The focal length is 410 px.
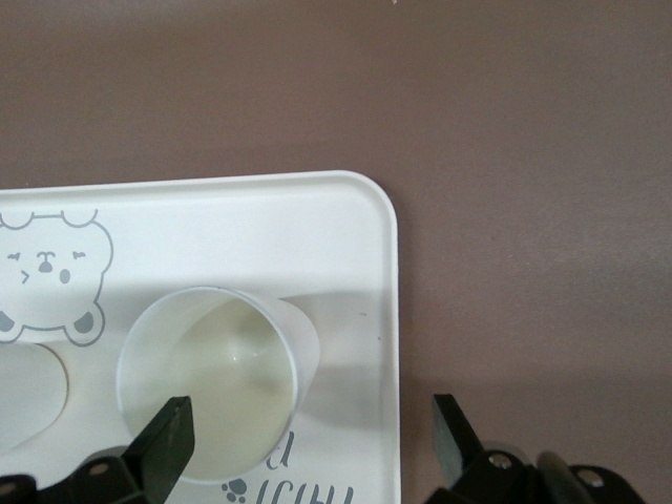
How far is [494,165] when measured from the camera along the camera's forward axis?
0.224m

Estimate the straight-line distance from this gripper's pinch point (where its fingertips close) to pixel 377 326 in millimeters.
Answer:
74

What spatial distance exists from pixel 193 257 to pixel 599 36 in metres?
0.263

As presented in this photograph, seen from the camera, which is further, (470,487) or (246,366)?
(246,366)

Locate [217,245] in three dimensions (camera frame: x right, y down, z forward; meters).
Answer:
(-0.074, -0.005, 0.249)

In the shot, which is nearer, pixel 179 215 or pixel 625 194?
pixel 625 194

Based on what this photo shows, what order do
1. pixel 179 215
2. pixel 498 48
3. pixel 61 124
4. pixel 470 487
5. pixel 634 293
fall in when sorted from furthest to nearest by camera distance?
pixel 61 124
pixel 179 215
pixel 498 48
pixel 634 293
pixel 470 487

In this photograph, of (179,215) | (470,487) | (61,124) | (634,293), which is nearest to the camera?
(470,487)

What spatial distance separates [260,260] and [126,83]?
156 mm

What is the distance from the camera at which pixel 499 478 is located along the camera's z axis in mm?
97

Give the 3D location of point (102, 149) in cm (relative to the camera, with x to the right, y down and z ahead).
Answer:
(-16.0, -7.0, 27.3)

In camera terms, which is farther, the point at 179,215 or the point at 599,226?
the point at 179,215

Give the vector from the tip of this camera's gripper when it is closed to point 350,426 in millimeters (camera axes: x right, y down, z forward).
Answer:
(17, 37, 63)

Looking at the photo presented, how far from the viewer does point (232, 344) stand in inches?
9.25

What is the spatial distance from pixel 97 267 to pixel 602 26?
33.2 centimetres

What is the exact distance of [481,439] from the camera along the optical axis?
217 millimetres

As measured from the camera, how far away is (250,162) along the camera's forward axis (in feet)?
0.825

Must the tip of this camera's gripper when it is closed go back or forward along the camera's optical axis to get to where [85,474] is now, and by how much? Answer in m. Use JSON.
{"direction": "back", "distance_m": 0.063}

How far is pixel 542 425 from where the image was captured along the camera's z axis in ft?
0.694

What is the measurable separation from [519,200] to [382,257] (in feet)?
0.264

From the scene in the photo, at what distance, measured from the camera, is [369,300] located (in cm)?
22.9

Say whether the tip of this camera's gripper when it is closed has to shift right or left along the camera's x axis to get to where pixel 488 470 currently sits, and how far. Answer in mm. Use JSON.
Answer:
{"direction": "right", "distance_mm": 48}

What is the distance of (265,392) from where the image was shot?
0.761 ft

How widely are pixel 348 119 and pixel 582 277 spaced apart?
0.513 feet

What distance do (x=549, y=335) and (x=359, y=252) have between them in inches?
4.35

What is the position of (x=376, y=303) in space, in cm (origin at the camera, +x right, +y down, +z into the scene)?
(2.1, 2.8, 22.8)

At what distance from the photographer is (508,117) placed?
22.4 centimetres
